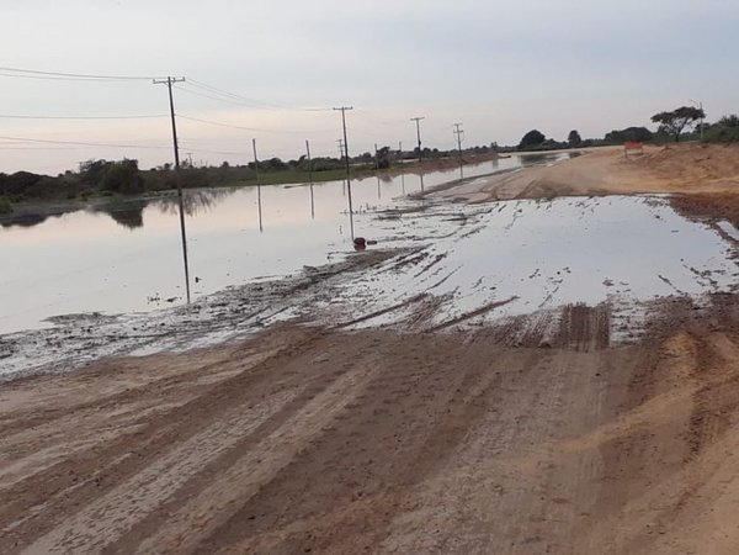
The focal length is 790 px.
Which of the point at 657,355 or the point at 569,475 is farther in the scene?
the point at 657,355

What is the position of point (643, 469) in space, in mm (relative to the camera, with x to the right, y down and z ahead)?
(1924, 1345, 5570)

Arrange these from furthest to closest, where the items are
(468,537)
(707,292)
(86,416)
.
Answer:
(707,292) → (86,416) → (468,537)

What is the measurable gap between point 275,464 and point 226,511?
850 millimetres

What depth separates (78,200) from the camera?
7862 centimetres

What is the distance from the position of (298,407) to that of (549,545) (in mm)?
3412

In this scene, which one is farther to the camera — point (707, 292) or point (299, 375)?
point (707, 292)

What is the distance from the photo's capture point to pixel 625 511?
4.96m

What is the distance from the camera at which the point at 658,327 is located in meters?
9.93

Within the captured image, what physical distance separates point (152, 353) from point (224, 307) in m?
3.34

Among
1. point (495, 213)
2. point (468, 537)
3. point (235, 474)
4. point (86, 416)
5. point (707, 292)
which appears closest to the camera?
point (468, 537)

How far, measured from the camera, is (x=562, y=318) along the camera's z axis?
1079 cm

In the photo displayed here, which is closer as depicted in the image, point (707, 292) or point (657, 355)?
point (657, 355)

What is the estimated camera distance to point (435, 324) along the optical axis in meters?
10.9

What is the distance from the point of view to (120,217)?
48.0 metres

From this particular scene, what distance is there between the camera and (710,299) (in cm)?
1151

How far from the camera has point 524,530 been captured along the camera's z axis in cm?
477

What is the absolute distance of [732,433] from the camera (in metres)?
6.12

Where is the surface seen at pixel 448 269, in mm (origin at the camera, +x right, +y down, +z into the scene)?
(1640, -165, 16375)

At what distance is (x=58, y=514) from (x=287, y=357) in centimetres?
440

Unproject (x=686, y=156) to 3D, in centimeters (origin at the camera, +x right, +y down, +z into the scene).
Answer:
(1824, -698, 4562)

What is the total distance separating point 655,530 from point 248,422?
3.72m

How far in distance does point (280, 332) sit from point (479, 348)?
312 cm
